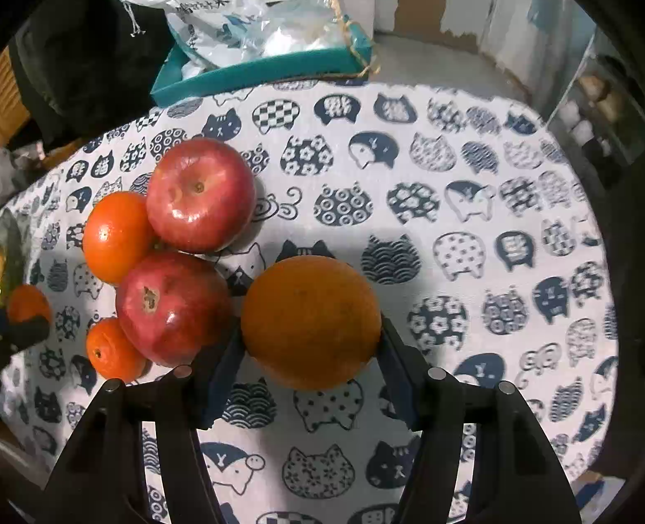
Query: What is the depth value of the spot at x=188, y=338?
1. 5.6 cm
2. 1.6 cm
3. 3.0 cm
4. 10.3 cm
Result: 4. 10.3 cm
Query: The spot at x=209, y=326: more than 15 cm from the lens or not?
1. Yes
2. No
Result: 2. No
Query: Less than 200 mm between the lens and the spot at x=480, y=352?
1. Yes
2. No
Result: 1. Yes
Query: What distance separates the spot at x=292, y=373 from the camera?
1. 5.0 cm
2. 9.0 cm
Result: 2. 9.0 cm
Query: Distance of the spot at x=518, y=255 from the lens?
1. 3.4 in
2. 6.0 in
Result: 2. 6.0 in
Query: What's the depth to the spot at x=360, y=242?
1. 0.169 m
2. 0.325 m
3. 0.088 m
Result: 1. 0.169 m
